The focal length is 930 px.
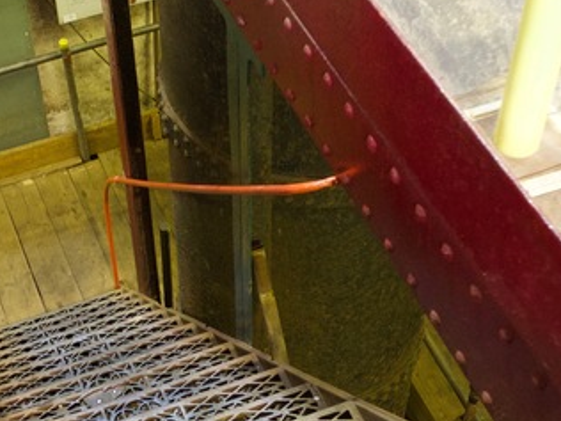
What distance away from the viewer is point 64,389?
13.4 ft

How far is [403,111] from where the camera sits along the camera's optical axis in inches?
86.7

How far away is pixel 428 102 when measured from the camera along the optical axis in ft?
6.80

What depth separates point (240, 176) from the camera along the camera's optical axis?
186 inches

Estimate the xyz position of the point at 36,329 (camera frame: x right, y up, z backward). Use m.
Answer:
(-1.44, -0.70, -5.40)

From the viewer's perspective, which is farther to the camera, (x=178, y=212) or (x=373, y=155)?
(x=178, y=212)

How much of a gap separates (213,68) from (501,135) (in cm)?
260

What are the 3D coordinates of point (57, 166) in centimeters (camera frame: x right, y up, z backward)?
(-211, 42, -868)

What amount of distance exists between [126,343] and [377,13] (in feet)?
9.17

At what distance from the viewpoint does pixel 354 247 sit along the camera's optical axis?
483 cm

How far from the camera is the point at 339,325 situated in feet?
17.0

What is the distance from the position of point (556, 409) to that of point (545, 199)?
1.47ft

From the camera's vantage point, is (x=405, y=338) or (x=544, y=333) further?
(x=405, y=338)

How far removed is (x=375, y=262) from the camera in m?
4.96

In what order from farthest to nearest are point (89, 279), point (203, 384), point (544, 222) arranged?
1. point (89, 279)
2. point (203, 384)
3. point (544, 222)

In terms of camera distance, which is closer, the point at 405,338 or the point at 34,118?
the point at 405,338

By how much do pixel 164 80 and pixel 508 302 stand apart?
3364mm

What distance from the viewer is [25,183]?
8.55 metres

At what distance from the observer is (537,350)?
199cm

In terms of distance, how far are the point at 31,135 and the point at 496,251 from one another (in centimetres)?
702

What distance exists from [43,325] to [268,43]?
3.08 m

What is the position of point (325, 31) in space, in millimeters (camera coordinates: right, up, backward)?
(116, 475, -2511)

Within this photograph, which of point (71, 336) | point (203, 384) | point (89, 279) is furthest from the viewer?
point (89, 279)
